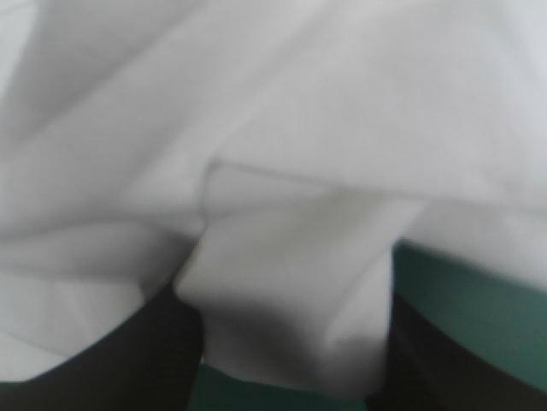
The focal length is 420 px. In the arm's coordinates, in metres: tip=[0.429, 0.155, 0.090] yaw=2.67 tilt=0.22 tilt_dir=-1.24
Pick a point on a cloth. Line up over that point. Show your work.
Cloth: at (141, 175)
Where the gripper would land: (277, 296)
Error right in the picture ≈ -0.038 m
Error up in the picture ≈ 0.035 m
Picture right, in the arm's axes = (cos(yaw), sin(yaw)) = (cos(2.67), sin(2.67)) = (-0.891, 0.454)
Picture up, in the arm's axes = (-sin(yaw), cos(yaw)) = (-0.454, -0.891)
Move = error right * picture right + error up * picture up = -0.038 * (-0.891, 0.454) + 0.035 * (-0.454, -0.891) = (0.018, -0.048) m
New position = tip + move = (0.429, 0.155) + (0.018, -0.048) = (0.447, 0.107) m
Distance to move = sqrt(0.018^2 + (-0.048)^2) = 0.051 m
Lined up before moving (within 0.02 m)? 0.051 >= 0.02, so no
